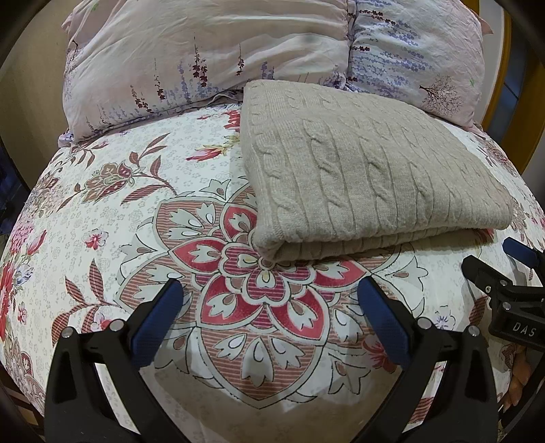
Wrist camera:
how far is the point at 399,244 from the point at 308,337 in real life
Answer:
That's roughly 9.0 cm.
The point at 428,167 vs the point at 204,76: is the first one farther from the camera?
Answer:
no
The point at 399,244: less than 5 cm from camera?
Answer:
no
Depth to the point at 101,310, please.
Answer:
9.7 cm from the camera.
Tell me if the point at 300,390 is beyond 5 cm from the camera.
Answer:
yes
